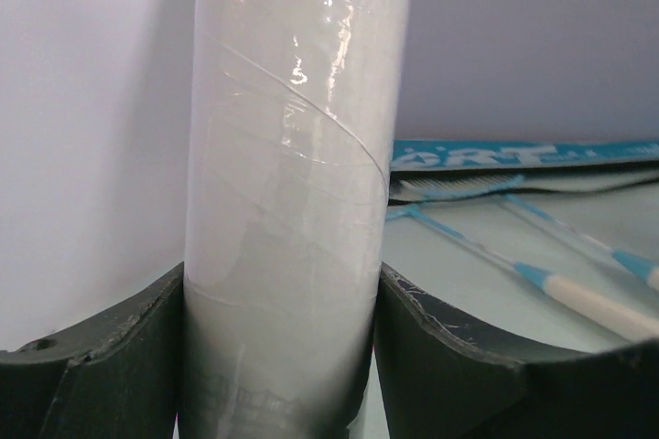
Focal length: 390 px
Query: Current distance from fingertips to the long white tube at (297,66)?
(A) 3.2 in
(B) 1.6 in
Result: (A)
